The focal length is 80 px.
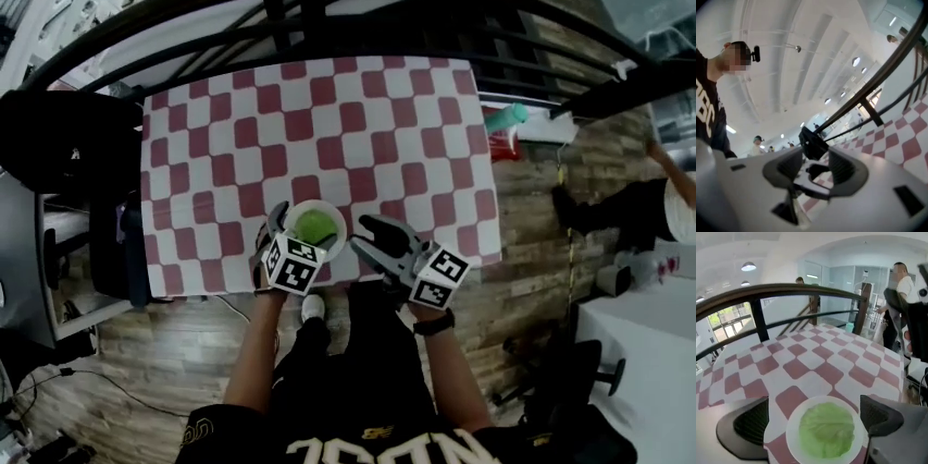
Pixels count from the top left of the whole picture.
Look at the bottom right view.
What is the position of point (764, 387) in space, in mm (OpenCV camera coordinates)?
(-134, 109, 207)

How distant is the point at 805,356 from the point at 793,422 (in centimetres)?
22.8

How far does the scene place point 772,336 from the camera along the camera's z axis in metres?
1.93

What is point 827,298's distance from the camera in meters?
4.05

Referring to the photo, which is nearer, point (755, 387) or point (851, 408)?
point (851, 408)

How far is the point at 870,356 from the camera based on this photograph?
0.33 metres

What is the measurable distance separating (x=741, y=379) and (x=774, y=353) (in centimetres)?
16.1

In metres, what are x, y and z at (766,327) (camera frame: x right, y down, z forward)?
(-0.275, -0.130, 0.484)

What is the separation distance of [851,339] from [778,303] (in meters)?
1.92

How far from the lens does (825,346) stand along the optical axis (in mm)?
386

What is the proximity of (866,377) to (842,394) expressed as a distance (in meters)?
0.11

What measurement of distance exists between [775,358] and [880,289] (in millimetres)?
3746

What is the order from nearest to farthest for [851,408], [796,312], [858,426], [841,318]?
1. [858,426]
2. [851,408]
3. [796,312]
4. [841,318]

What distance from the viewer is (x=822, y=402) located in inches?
6.65

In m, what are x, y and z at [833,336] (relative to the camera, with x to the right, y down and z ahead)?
(0.124, -0.070, 0.486)

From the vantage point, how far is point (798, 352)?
1.140 feet

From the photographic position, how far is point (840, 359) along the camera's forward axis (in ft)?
1.02

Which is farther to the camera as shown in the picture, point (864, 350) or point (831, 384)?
point (864, 350)

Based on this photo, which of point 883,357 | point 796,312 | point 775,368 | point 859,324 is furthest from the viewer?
point 796,312

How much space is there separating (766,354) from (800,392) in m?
0.23

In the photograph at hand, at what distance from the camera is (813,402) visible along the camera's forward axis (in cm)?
17.0

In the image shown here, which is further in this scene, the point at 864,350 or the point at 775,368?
the point at 864,350

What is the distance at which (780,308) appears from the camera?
6.153 ft
